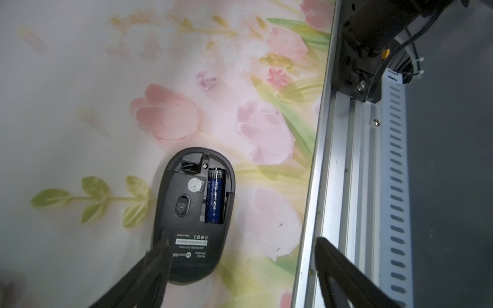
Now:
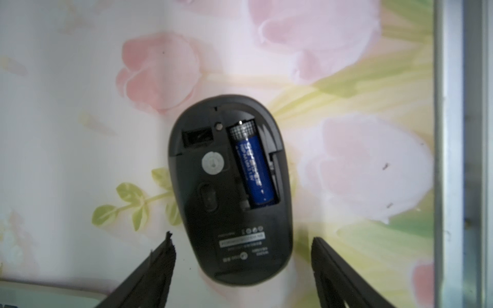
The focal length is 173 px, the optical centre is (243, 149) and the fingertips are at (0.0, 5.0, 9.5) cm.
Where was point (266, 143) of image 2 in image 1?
[227, 186]
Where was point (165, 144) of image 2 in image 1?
[155, 161]
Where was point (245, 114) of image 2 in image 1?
[221, 165]
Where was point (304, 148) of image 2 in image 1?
[242, 199]
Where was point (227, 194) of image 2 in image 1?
[195, 208]
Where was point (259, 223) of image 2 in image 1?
[206, 234]
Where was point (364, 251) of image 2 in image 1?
[259, 278]
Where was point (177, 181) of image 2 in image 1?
[166, 187]
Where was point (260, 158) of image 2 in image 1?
[220, 193]
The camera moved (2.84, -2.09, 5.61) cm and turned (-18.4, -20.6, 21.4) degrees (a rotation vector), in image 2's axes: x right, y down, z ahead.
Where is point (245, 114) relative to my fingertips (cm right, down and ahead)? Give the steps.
Match in image 1: (221, 165)
Lens distortion: small
Without the rotation = (221, 165) rotated by (18.4, 20.6, -21.4) degrees = (280, 104)
Parallax in x = 280 - 245 = 35 px
Pixels from centre = 280 - 243 = 37 px
Depth = (focal length * move right - pixels from centre * move ahead) / parallax = (173 * 2.84 - 37 * 5.61) / 35 = (491.32 - 207.57) / 35 = 283.75 / 35 = 8.1 cm
Right of the camera = (x - centre x) * depth / focal length = (245 - 243) * 8.1 / 173 = 0.1 cm
Down from the camera = (y - centre y) * depth / focal length = (114 - 149) * 8.1 / 173 = -1.6 cm
From the fingertips = (right, down, depth) - fingertips = (0.1, -1.6, 8.1) - (0.0, 5.0, 9.5) = (0.1, -6.6, -1.4) cm
If I closed now, would that point be between the fingertips? no
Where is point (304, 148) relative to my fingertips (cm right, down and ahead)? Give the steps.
Match in image 1: (242, 199)
Lens distortion: small, but non-square pixels can throw off triangulation
Depth by eye ~ 10.4 cm
Right of the camera = (x - centre x) * depth / focal length = (304 - 243) * 10.4 / 173 = 3.7 cm
Down from the camera = (y - centre y) * depth / focal length = (148 - 149) * 10.4 / 173 = -0.1 cm
From the fingertips = (right, down, depth) - fingertips = (3.7, -0.1, 10.4) - (0.0, 5.0, 9.5) = (3.7, -5.1, 0.9) cm
If I closed now, would that point be between the fingertips? no
